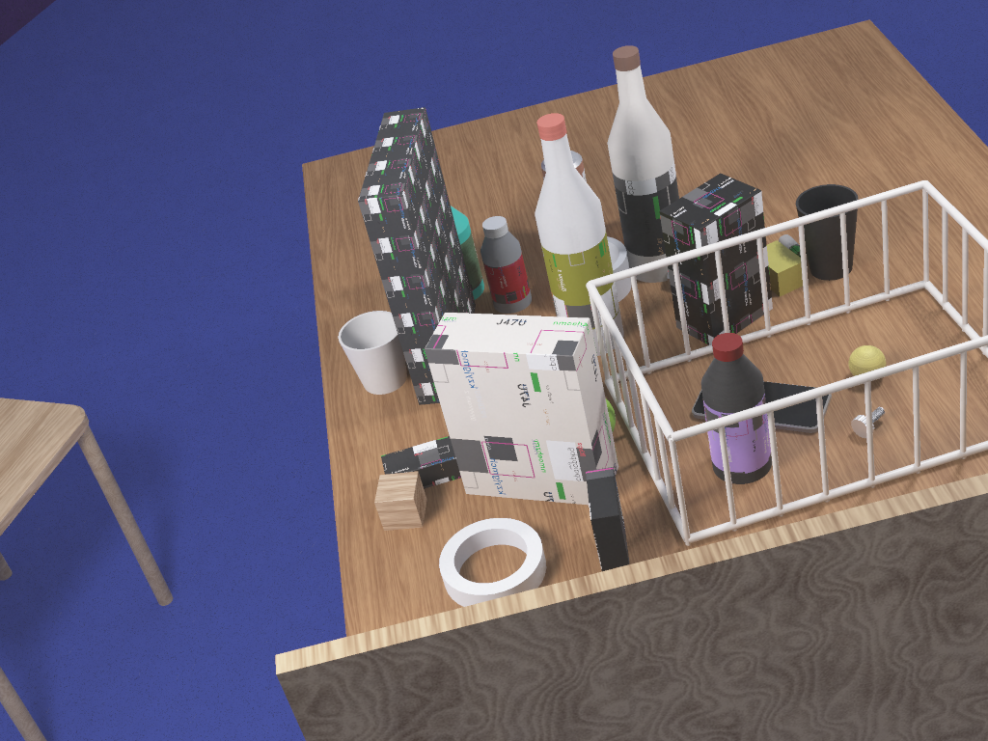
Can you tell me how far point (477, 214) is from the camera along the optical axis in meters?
2.008

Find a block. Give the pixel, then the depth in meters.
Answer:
(783,269), 1.705 meters

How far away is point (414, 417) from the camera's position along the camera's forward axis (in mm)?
1680

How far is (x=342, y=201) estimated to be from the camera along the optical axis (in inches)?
83.18

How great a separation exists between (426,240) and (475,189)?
0.480 metres

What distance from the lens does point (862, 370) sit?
155.0 cm

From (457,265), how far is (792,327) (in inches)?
16.14

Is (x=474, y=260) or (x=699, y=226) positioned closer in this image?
(x=699, y=226)

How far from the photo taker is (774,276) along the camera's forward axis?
171.3cm

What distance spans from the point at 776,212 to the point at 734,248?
0.898ft

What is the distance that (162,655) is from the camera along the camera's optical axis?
2.553m

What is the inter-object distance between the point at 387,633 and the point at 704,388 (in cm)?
48.3

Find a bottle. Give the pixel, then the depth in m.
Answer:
[641, 167], 1.693 m

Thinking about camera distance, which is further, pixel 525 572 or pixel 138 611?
pixel 138 611

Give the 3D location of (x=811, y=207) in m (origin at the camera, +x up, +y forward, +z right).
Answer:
(0.197, 1.725, 0.385)

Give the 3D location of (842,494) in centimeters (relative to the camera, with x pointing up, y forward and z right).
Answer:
(-12.5, 143.8, 35.2)

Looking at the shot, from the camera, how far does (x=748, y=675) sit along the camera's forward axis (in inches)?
46.26

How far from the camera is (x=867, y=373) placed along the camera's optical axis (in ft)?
4.453
